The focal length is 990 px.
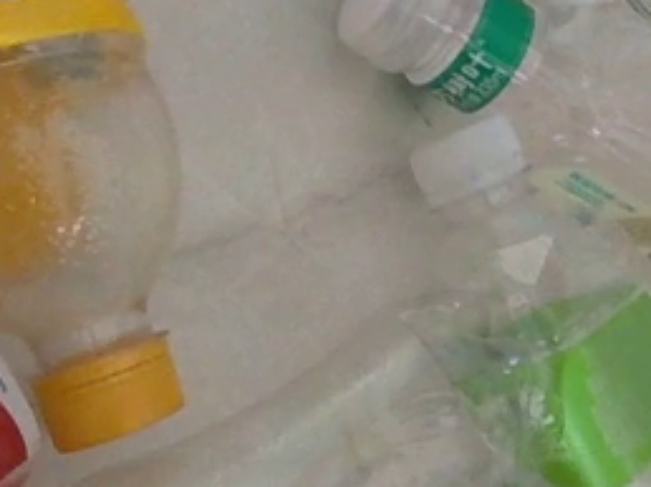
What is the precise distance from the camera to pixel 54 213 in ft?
0.680

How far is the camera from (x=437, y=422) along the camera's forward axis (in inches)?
10.18

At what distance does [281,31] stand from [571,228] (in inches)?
4.18

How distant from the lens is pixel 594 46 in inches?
12.06

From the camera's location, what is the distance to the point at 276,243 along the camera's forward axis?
0.290 metres

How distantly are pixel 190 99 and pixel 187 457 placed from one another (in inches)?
4.26

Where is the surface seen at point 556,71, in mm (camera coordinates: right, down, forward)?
(70, -52, 297)

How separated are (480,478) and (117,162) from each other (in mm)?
128

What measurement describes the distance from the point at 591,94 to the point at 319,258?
9.8cm

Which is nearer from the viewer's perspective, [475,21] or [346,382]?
[346,382]

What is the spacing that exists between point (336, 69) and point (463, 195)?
62mm

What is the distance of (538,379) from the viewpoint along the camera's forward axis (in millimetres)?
264

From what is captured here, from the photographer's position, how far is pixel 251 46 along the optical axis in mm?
298

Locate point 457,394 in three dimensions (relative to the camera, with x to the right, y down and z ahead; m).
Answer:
(0.035, 0.040, 0.264)

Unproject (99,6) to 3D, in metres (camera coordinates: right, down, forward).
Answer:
(-0.048, -0.051, 0.211)

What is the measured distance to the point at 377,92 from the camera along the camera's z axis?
319 mm

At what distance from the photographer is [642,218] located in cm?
31.5

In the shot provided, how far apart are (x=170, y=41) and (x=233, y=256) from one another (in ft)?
0.211

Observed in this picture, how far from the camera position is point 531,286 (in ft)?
0.881
